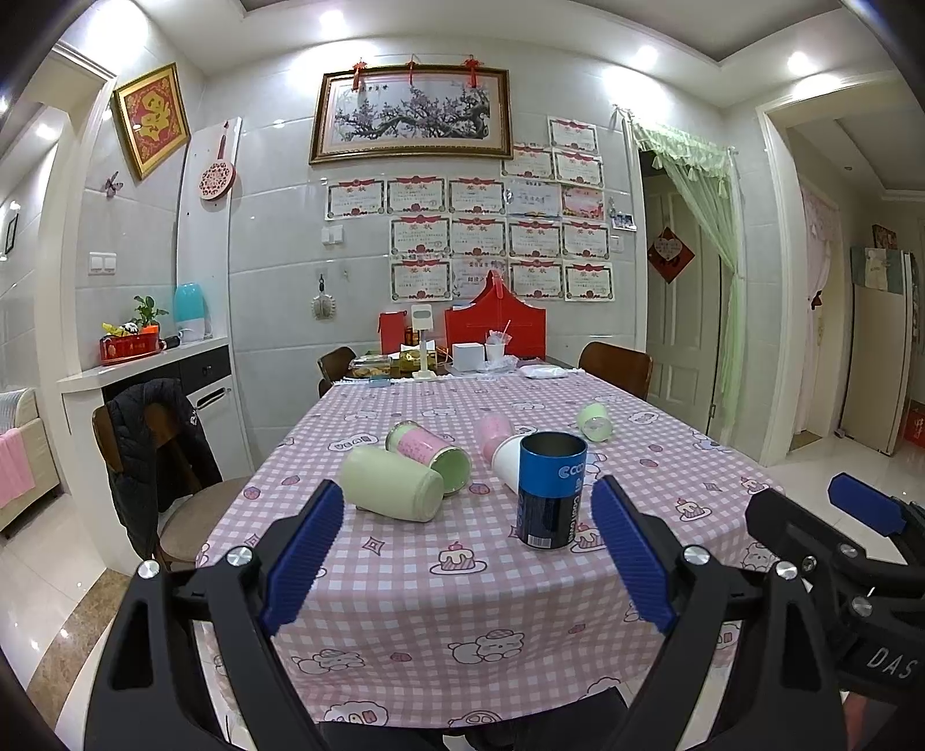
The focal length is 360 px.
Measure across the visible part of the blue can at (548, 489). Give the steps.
True size ≈ 6.0 cm
Edge pixels: (518, 487), (581, 493)
Size in the image = sqrt((581 - 518)^2 + (493 - 487)^2) = 63 px
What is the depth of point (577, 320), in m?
1.690
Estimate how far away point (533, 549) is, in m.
0.338
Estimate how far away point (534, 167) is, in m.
1.483
